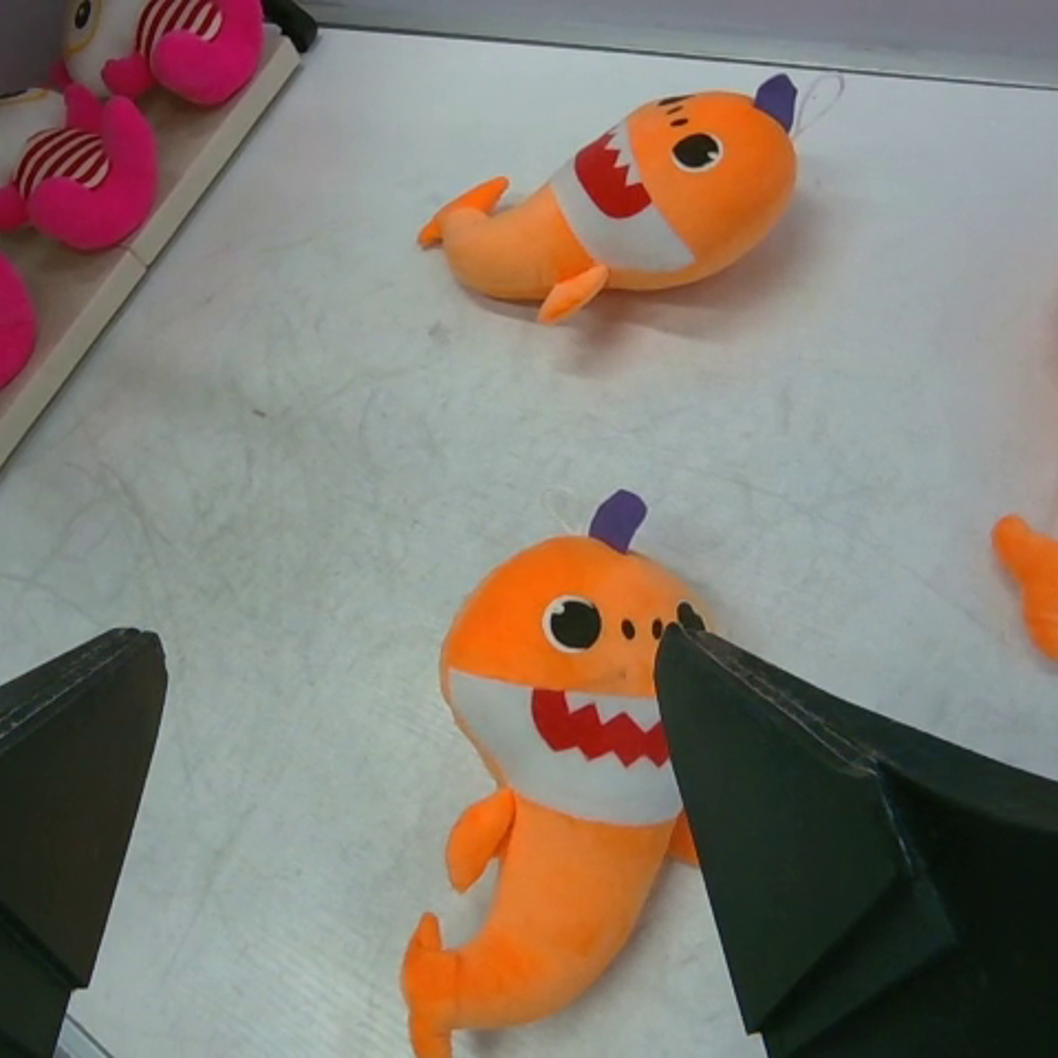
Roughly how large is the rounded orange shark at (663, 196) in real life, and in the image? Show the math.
Actual size ≈ 19.0 cm
Endpoints: (474, 288), (789, 135)
Size in pixels = √((789 - 474)² + (288 - 135)²) = 350 px
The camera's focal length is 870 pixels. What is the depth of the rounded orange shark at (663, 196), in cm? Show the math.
Distance from the camera = focal length × actual size / size in pixels = 870 × 19.0 / 350 = 47.2 cm
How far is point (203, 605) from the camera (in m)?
0.526
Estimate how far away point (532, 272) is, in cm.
50.4
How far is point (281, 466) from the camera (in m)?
0.554
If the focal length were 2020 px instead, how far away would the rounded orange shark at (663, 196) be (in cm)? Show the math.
Distance from the camera = focal length × actual size / size in pixels = 2020 × 19.0 / 350 = 109.7 cm
